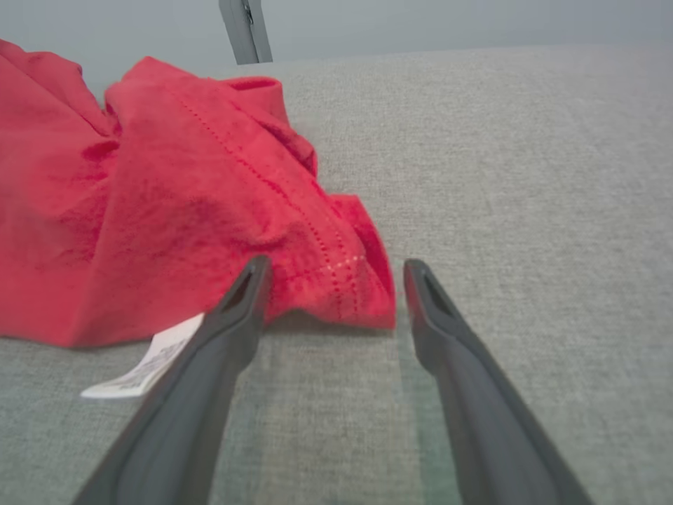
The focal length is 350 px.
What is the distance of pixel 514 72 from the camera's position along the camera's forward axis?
9.42 inches

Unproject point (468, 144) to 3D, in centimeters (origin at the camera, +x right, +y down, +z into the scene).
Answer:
(7.0, -5.7, 18.0)

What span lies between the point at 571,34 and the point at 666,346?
23.35 inches

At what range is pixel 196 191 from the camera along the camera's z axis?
104mm

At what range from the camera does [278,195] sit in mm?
110

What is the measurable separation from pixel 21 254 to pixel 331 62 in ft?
0.874

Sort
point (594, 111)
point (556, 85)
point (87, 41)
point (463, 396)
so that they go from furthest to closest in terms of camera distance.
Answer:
1. point (87, 41)
2. point (556, 85)
3. point (594, 111)
4. point (463, 396)

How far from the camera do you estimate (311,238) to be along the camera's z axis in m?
0.102

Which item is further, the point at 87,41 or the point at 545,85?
the point at 87,41

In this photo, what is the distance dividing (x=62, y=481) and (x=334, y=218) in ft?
0.380

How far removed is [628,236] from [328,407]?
0.134 m

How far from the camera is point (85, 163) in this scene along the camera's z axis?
12.5 centimetres

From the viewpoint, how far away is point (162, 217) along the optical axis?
4.19 inches

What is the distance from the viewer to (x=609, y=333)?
0.110m

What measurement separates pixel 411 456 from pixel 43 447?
0.116 metres

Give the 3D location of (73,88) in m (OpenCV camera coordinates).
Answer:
(-0.163, -0.102, 0.207)

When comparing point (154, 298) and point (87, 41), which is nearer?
point (154, 298)

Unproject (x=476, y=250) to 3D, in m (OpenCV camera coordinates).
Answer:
(0.056, -0.001, 0.136)

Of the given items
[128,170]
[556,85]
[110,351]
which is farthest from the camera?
[556,85]

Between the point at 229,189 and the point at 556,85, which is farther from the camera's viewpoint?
the point at 556,85

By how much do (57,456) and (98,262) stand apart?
0.063 m

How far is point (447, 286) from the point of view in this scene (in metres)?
0.126

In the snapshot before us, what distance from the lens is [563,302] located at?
0.387 feet
